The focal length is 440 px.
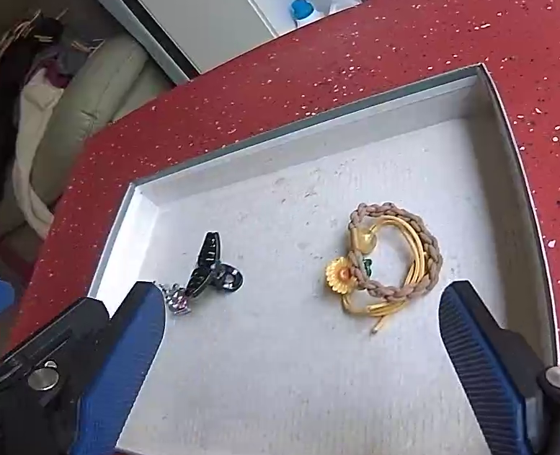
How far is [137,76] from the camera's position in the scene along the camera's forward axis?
1130mm

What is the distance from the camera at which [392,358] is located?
20.0 cm

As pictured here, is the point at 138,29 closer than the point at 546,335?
No

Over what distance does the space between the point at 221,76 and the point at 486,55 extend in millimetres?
291

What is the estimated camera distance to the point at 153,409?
26.1 centimetres

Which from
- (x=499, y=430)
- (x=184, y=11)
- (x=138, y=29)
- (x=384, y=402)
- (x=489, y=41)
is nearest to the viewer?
(x=499, y=430)

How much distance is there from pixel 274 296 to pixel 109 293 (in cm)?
14.4

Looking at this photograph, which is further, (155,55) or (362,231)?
(155,55)

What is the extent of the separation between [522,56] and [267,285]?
226 mm

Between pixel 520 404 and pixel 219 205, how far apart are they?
11.22 inches

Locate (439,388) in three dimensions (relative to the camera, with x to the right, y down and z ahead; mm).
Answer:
(70, 73, 180)

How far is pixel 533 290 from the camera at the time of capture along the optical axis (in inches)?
6.74

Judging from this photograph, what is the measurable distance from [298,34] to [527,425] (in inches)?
17.06

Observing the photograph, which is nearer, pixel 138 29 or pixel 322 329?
pixel 322 329

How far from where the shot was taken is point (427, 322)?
7.87 inches

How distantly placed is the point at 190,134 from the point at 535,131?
32.0cm

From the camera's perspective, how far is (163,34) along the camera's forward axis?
1.10 metres

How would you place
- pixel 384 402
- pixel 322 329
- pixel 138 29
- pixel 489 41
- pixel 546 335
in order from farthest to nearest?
pixel 138 29 > pixel 489 41 > pixel 322 329 > pixel 384 402 > pixel 546 335

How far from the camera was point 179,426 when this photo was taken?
0.24 metres

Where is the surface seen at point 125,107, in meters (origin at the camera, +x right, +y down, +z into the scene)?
(-0.396, -0.297, 1.052)

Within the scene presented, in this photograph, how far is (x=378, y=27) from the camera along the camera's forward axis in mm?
359

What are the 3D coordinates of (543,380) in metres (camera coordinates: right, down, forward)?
(0.050, 0.031, 0.071)

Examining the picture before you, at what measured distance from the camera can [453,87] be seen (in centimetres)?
23.5
